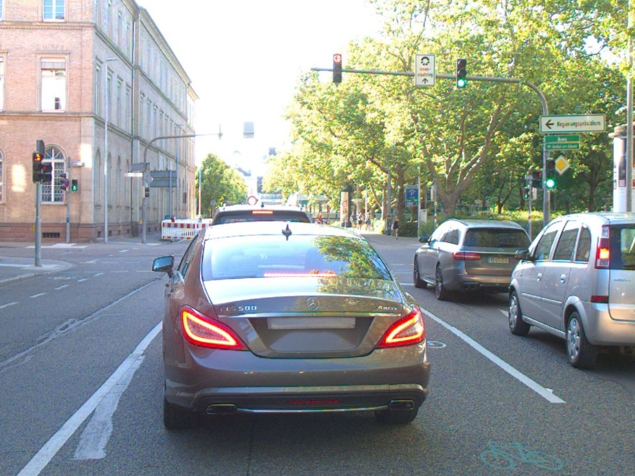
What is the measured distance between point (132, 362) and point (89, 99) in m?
36.2

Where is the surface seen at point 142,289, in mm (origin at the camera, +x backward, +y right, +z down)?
(-18688, -3605, 1015)

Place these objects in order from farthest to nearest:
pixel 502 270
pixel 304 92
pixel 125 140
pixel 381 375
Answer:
pixel 304 92 > pixel 125 140 > pixel 502 270 > pixel 381 375

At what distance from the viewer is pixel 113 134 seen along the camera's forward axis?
49.4 m

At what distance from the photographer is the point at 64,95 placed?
4395cm

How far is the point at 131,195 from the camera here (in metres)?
55.6

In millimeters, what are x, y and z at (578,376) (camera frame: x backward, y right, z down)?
(-8946, 2540, 1285)

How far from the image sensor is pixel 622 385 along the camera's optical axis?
28.3 feet

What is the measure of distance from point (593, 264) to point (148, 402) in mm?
4805

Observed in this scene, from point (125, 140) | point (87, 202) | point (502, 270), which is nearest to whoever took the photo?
point (502, 270)

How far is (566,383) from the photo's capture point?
27.8 ft

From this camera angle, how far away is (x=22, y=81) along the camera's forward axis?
43579mm

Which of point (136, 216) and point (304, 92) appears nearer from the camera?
point (136, 216)

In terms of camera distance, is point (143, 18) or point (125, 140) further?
point (143, 18)

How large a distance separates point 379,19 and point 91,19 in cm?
1461

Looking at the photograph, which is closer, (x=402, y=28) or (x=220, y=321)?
(x=220, y=321)

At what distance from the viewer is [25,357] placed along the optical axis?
9885 millimetres

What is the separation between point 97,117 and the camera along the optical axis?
4405 centimetres

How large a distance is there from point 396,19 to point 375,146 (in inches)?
657

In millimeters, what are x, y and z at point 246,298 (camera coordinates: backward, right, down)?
(-5692, -447, 357)

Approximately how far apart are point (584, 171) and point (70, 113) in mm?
33189

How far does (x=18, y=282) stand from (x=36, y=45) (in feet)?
84.8

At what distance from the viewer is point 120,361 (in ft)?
31.2
